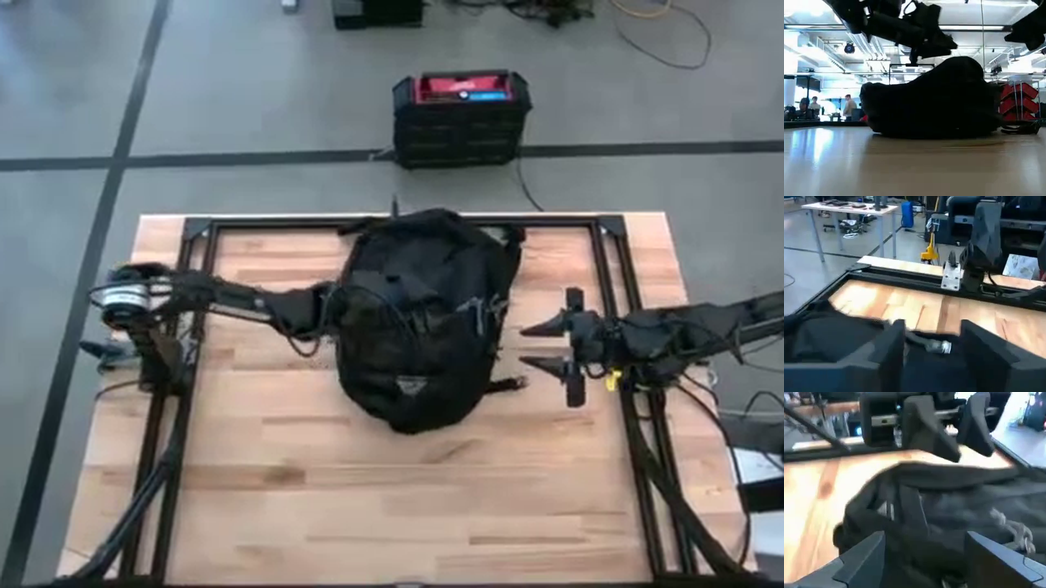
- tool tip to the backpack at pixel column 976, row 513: 0.26 metres
